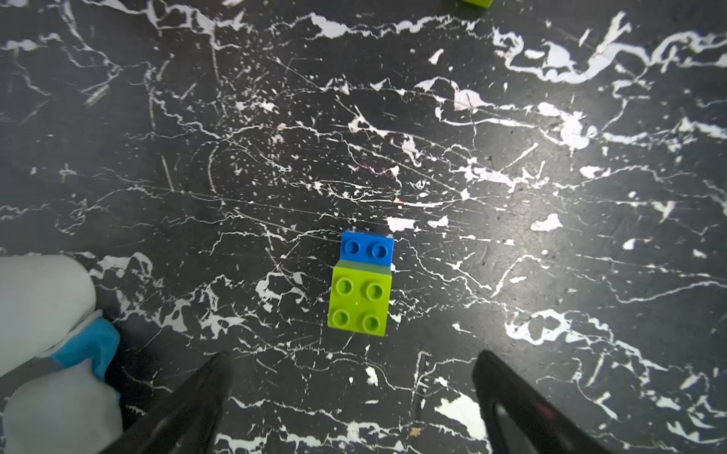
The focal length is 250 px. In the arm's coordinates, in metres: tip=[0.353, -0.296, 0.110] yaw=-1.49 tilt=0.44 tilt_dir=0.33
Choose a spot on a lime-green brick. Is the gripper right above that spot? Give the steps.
Lime-green brick: pixel (362, 281)
Where the gripper would land: (364, 322)
Gap right in the picture ≈ -0.001 m
Gap up in the picture ≈ 0.020 m
Picture right, in the arm's axes = (cos(yaw), sin(yaw)) = (cos(-1.49), sin(-1.49)) = (0.081, -0.997)
Picture up, in the arm's axes = (-sin(yaw), cos(yaw)) = (0.997, 0.081)
Move = gap right × picture right + gap up × picture up = -0.001 × (0.081, -0.997) + 0.020 × (0.997, 0.081) = (0.020, 0.003) m
New position = tip + move = (0.353, -0.296) + (0.020, 0.003) = (0.373, -0.293) m
Distance to move = √(0.020² + 0.003²) = 0.02022 m
Lined up (within 0.02 m)? 0.02022 ≥ 0.02, so no
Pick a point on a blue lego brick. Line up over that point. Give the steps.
Blue lego brick: pixel (367, 248)
Where the gripper would land: (364, 322)
Gap right in the picture ≈ 0.001 m
Gap up in the picture ≈ 0.034 m
Picture right, in the arm's axes = (cos(yaw), sin(yaw)) = (cos(-1.49), sin(-1.49)) = (0.081, -0.997)
Picture up, in the arm's axes = (-sin(yaw), cos(yaw)) = (0.997, 0.081)
Move = gap right × picture right + gap up × picture up = 0.001 × (0.081, -0.997) + 0.034 × (0.997, 0.081) = (0.034, 0.002) m
New position = tip + move = (0.353, -0.296) + (0.034, 0.002) = (0.387, -0.294) m
Distance to move = √(0.034² + 0.002²) = 0.034 m
Already lined up (within 0.02 m)? 0.034 ≥ 0.02, so no
